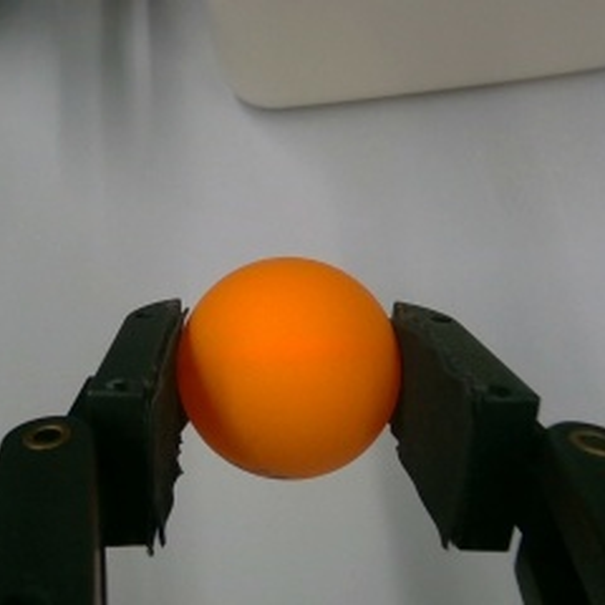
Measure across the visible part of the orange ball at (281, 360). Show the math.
True size ≈ 3.5 cm
Edges: (211, 290), (367, 447)
Apparent size = √((367 - 211)² + (447 - 290)²) = 221 px
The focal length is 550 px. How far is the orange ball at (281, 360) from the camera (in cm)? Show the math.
Distance = focal length × true size / apparent size = 550 × 3.5 / 221 = 8.7 cm
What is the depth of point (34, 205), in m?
0.310
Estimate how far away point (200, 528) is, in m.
0.248
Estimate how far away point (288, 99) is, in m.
0.303
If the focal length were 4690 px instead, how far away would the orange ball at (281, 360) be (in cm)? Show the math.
Distance = focal length × true size / apparent size = 4690 × 3.5 / 221 = 74.3 cm
